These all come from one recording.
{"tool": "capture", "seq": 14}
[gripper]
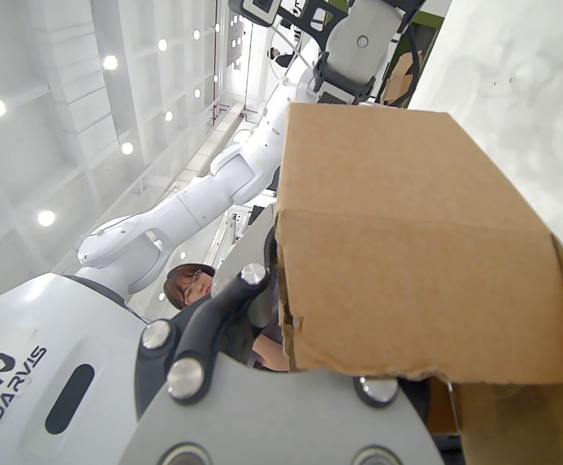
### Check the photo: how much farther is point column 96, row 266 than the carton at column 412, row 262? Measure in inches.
15.3

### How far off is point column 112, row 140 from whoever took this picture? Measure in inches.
180.7

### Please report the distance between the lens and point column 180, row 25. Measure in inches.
193.3

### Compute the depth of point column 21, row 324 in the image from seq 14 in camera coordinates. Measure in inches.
12.0

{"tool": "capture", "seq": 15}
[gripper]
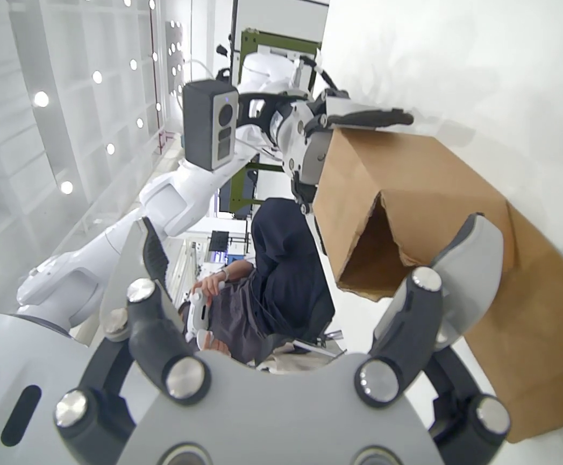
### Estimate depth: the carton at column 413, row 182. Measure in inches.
5.0

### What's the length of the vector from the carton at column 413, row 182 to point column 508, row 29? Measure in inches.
4.2

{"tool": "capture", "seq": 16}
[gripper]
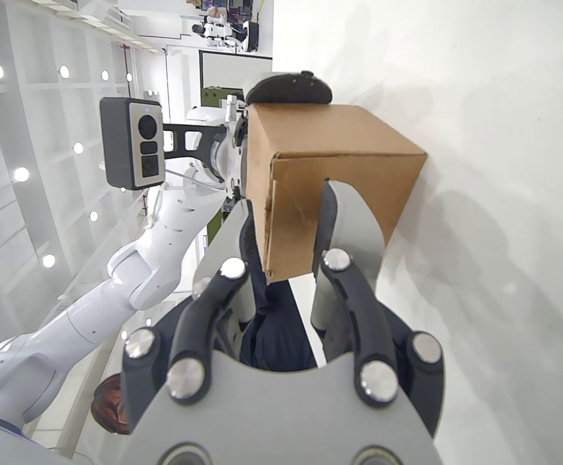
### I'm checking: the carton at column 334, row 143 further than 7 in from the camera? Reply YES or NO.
NO

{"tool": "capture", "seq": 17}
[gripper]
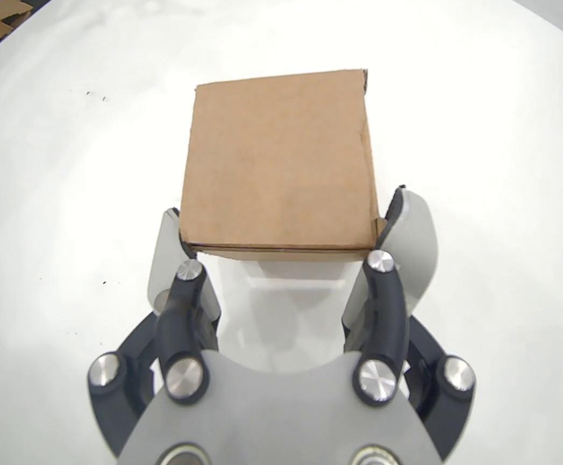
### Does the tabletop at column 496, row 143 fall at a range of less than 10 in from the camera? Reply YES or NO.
YES

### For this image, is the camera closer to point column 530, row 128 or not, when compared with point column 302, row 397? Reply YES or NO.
NO

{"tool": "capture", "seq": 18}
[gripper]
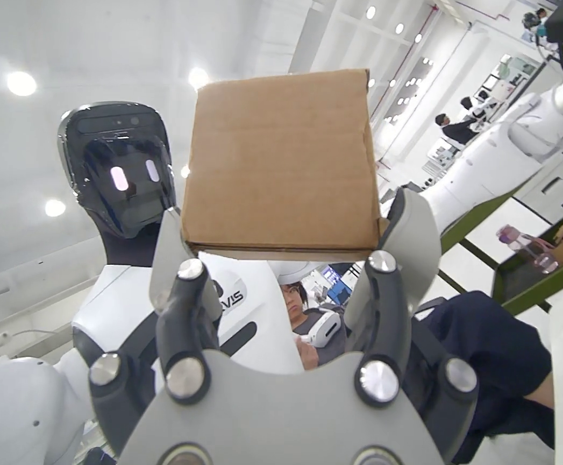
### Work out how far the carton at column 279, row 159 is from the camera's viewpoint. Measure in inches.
4.0

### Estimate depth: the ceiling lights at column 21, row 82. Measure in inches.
97.8

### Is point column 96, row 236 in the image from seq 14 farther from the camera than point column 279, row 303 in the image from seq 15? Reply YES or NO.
NO

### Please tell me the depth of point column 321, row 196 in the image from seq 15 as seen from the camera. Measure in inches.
7.4

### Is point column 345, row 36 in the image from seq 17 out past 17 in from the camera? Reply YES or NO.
NO

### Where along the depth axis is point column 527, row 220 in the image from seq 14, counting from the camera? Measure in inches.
2.6

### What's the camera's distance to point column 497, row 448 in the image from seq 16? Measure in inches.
3.6

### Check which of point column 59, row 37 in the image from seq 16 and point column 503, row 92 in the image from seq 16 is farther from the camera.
point column 59, row 37 in the image from seq 16

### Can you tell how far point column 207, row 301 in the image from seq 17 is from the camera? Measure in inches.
3.7

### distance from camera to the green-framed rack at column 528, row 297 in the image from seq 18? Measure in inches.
25.3

